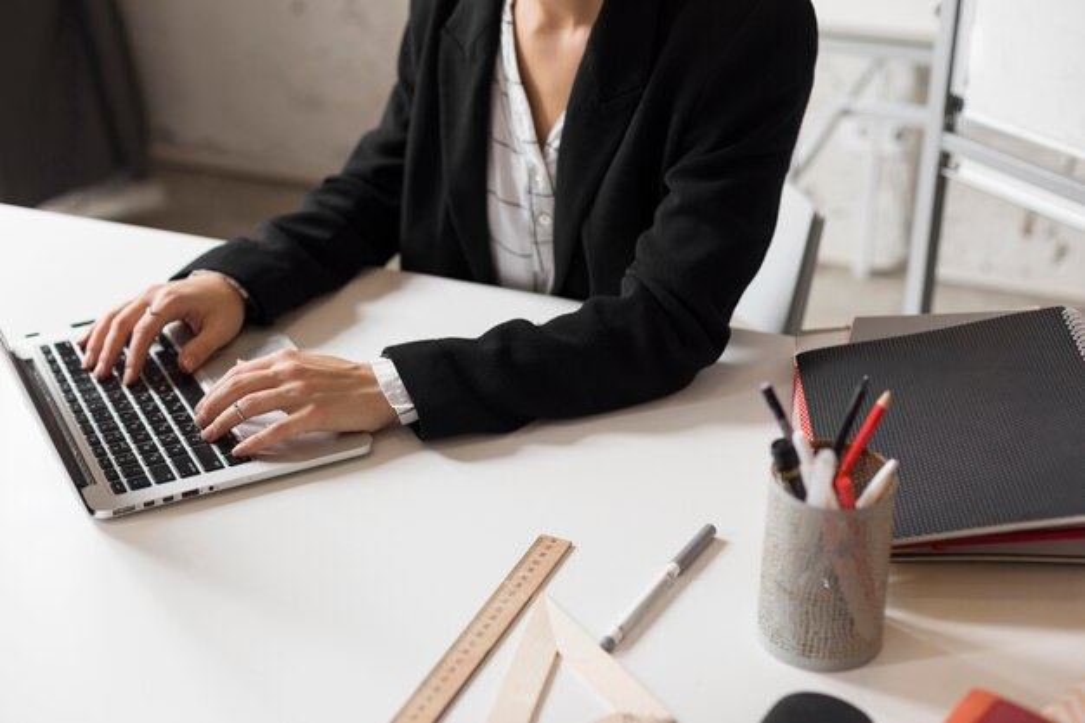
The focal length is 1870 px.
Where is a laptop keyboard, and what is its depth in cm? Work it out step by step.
Location: (139, 420)
Edge pixels: (42, 352), (220, 468)
Size in the image = √((220 − 42)² + (468 − 352)²) = 212 px
True size ≈ 16.2 cm
Distance = focal length × true size ÷ size in the image = 1870 × 16.2 ÷ 212 = 142.9 cm
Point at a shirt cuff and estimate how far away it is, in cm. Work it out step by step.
Location: (394, 390)
Edge pixels: (378, 359), (411, 423)
Size in the image = √((411 − 378)² + (423 − 359)²) = 72 px
True size ≈ 5.5 cm
Distance = focal length × true size ÷ size in the image = 1870 × 5.5 ÷ 72 = 142.8 cm
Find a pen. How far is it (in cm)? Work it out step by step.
Location: (659, 586)
Edge pixels: (604, 649), (714, 526)
Size in the image = √((714 − 604)² + (649 − 526)²) = 165 px
True size ≈ 11.0 cm
Distance = focal length × true size ÷ size in the image = 1870 × 11.0 ÷ 165 = 124.7 cm
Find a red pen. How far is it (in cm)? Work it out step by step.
Location: (858, 451)
Edge pixels: (841, 508), (884, 392)
Size in the image = √((884 − 841)² + (508 − 392)²) = 124 px
True size ≈ 7.6 cm
Distance = focal length × true size ÷ size in the image = 1870 × 7.6 ÷ 124 = 114.6 cm
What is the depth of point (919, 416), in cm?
134.6
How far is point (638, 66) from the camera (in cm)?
155.2
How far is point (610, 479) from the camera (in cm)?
136.2
